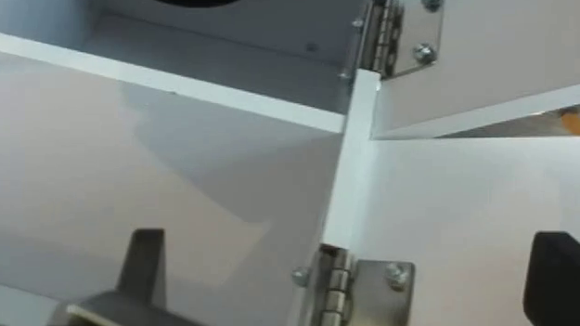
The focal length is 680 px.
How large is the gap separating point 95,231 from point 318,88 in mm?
313

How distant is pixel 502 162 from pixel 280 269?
147 mm

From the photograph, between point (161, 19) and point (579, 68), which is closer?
point (579, 68)

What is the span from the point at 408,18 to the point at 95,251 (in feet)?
0.748

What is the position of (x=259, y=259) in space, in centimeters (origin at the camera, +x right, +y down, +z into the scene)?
(-1.6, 5.0, 35.0)

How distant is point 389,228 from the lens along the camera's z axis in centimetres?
24.0

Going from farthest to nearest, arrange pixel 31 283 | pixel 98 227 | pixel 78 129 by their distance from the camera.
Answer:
pixel 31 283, pixel 98 227, pixel 78 129

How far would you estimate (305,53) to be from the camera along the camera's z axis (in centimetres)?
64.4

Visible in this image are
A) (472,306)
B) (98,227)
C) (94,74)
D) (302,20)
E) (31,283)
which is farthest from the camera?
(302,20)

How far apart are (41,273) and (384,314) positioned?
30.5cm

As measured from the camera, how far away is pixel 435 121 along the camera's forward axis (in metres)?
0.249

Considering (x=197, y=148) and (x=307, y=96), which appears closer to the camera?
(x=197, y=148)

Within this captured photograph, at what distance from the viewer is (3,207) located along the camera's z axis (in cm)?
38.1

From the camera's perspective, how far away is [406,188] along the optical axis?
9.82 inches

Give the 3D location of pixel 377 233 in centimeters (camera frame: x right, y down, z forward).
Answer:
(3.0, 2.4, 24.0)

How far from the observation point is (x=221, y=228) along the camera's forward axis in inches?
13.21

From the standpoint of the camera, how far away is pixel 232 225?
0.329 metres

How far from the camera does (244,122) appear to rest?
0.878ft

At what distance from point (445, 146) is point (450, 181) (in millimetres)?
15

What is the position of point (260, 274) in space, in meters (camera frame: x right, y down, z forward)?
(-0.016, 0.059, 0.363)

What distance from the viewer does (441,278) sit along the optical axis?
222 millimetres

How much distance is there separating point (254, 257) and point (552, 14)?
18.3cm

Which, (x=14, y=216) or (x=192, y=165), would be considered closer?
(x=192, y=165)
